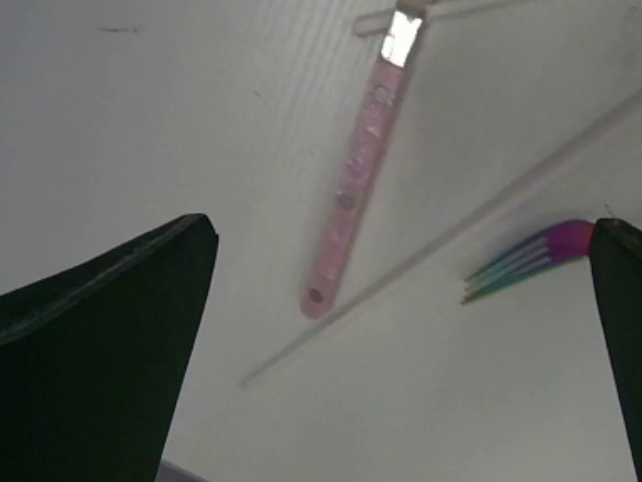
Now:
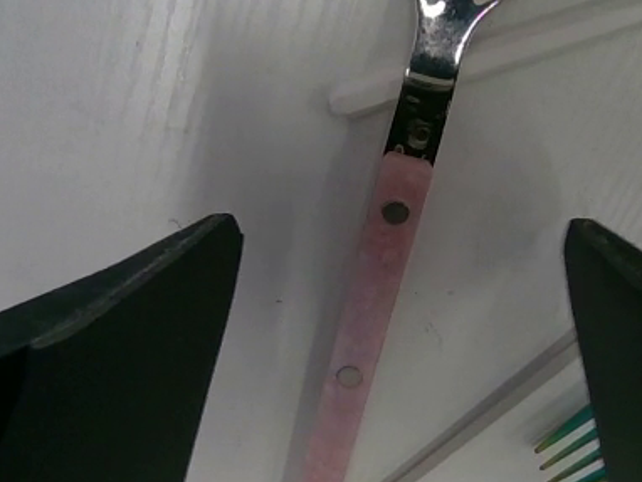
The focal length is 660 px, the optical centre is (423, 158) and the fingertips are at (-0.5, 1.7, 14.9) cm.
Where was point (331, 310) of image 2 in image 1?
[341, 157]
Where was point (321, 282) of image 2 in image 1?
[337, 139]
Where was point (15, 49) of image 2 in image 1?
out of view
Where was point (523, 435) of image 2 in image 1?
[458, 268]
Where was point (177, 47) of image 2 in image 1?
out of view
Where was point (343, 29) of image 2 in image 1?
out of view
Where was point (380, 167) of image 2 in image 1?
[375, 66]
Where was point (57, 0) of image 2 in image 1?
out of view
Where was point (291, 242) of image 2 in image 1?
[322, 111]
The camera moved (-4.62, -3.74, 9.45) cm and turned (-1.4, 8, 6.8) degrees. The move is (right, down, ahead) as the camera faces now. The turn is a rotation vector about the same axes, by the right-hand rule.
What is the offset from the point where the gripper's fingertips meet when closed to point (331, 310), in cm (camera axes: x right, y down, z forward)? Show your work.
In image 1: (341, 157)
Lens distortion: small
With the camera's turn undone = (341, 157) rotated by (1.4, -8, -6.8) degrees = (245, 156)
Shift in y = 156 − 310 = -154 px
Pixels from centre = 156 − 158 = -2 px
Depth = (focal length × move down − pixels from centre × move ahead) / shift = (660 × (-3.74) − (-2) × 9.45) / (-154) = (-2468.4 − (-18.9)) / (-154) = -2449.5 / (-154) = 15.9 cm
Right of the camera = (x − centre x) × depth / focal length = (331 − 423) × 15.9 / 660 = -2.2 cm
Down from the camera = (y − centre y) × depth / focal length = (310 − 158) × 15.9 / 660 = 3.7 cm
Offset = (right, down, depth) − fingertips = (-2.2, 3.7, 15.9) − (-0.5, 1.7, 14.9) = (-1.7, 2.0, 1.0) cm
Between the fingers? no
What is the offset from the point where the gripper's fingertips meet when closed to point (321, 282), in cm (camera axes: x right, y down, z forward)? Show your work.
In image 1: (337, 139)
Lens distortion: small
With the camera's turn undone = (337, 139) rotated by (1.4, -8, -6.8) degrees = (238, 138)
Shift in y = 138 − 282 = -144 px
Pixels from centre = 138 − 158 = -20 px
Depth = (focal length × move down − pixels from centre × move ahead) / shift = (660 × (-3.74) − (-20) × 9.45) / (-144) = (-2468.4 − (-189)) / (-144) = -2279.4 / (-144) = 15.8 cm
Right of the camera = (x − centre x) × depth / focal length = (321 − 423) × 15.8 / 660 = -2.4 cm
Down from the camera = (y − centre y) × depth / focal length = (282 − 158) × 15.8 / 660 = 3.0 cm
Offset = (right, down, depth) − fingertips = (-2.4, 3.0, 15.8) − (-0.5, 1.7, 14.9) = (-1.9, 1.3, 0.9) cm
Between the fingers? maybe
